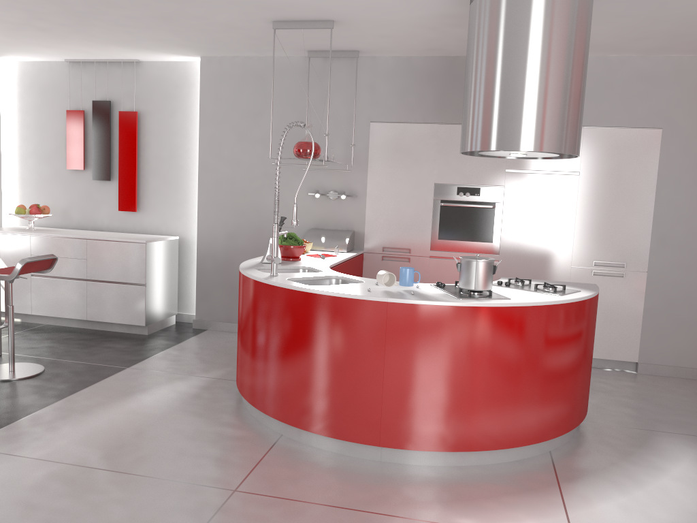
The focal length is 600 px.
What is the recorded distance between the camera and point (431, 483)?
2.97m

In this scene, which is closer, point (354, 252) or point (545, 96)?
point (545, 96)

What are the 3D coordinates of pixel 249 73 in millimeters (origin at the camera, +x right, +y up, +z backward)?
(-914, 1730, -5568)

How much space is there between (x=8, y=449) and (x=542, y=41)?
11.2 feet

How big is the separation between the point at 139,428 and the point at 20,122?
14.5 feet

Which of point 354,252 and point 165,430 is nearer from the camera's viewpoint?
point 165,430

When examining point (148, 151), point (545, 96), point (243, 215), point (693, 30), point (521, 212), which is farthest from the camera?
point (148, 151)

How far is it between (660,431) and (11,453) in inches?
148

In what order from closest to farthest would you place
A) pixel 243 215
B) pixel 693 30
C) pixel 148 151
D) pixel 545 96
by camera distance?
pixel 545 96 → pixel 693 30 → pixel 243 215 → pixel 148 151

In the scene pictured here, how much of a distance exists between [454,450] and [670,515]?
1.01 m

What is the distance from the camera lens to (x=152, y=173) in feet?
20.1

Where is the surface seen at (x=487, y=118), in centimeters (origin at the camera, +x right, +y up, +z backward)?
(73, 75, -314)

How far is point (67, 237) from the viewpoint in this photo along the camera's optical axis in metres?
5.62

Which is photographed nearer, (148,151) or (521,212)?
(521,212)

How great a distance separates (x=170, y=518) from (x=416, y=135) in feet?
12.4

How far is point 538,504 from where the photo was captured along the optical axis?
281cm

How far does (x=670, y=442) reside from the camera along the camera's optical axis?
363 cm

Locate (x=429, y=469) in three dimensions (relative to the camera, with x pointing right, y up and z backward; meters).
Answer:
(0.42, -1.07, -3.12)

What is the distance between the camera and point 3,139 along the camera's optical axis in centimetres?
645

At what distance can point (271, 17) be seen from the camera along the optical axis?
426cm

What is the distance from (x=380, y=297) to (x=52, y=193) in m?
4.77

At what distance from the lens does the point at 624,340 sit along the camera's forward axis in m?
5.10

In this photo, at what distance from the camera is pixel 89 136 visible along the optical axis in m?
6.22
